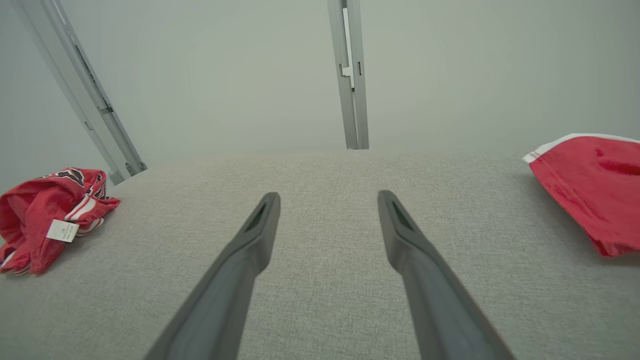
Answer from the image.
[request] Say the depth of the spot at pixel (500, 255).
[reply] Around 22.6 centimeters.
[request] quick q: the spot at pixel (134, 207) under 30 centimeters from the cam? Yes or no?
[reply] No.
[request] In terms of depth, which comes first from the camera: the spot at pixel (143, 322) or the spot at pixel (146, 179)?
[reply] The spot at pixel (143, 322).
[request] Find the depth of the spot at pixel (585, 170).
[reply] Around 23.7 centimeters.
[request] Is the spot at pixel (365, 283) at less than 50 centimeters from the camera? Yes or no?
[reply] Yes.
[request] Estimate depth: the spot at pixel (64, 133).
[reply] Around 88.4 centimeters.
